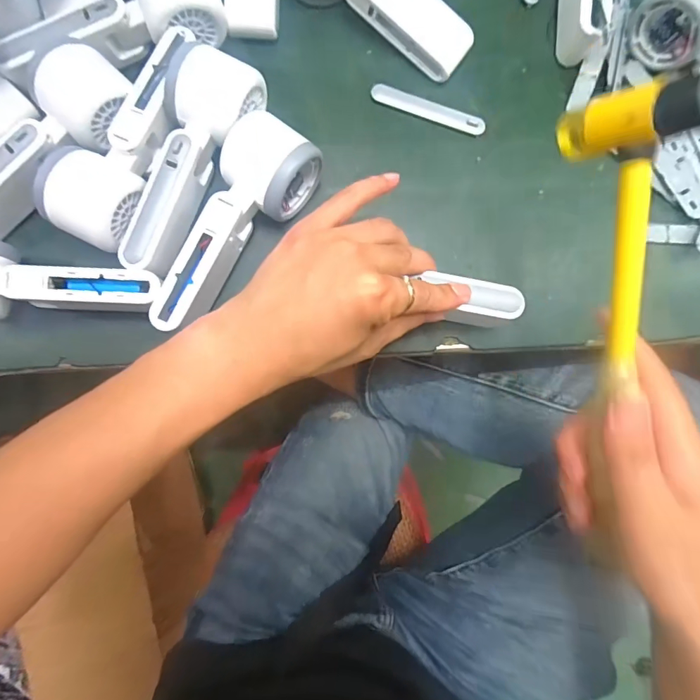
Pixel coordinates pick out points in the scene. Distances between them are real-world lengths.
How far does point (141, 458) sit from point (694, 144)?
46.7cm

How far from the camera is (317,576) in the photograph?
408 millimetres

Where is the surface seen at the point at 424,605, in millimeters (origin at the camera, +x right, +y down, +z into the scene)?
(76, 260, 441)

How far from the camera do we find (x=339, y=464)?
18.38 inches

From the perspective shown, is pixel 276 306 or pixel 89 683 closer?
pixel 276 306

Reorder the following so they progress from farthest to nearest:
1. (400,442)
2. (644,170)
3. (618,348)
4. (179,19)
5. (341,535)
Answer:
(400,442)
(341,535)
(179,19)
(618,348)
(644,170)

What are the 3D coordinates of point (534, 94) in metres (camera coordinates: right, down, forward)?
(0.152, -0.210, 0.355)

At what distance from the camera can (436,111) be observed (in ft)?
1.15

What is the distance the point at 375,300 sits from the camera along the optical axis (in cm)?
23.1

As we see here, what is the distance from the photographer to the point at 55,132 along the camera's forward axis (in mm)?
307

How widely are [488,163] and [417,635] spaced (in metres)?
0.43

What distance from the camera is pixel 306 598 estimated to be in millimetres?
394

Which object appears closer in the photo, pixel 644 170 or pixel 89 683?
pixel 644 170

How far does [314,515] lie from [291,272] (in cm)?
28.0

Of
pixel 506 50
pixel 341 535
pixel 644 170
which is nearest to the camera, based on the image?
pixel 644 170

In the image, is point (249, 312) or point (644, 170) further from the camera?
point (249, 312)

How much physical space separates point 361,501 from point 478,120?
0.39 metres

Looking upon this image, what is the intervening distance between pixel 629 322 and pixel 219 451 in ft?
3.14

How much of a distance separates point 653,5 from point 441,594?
0.54 m

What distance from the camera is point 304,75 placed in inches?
14.16

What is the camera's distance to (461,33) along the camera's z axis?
337 millimetres

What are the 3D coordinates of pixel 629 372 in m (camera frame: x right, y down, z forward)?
(0.145, 0.012, 0.224)

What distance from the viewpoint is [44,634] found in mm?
530
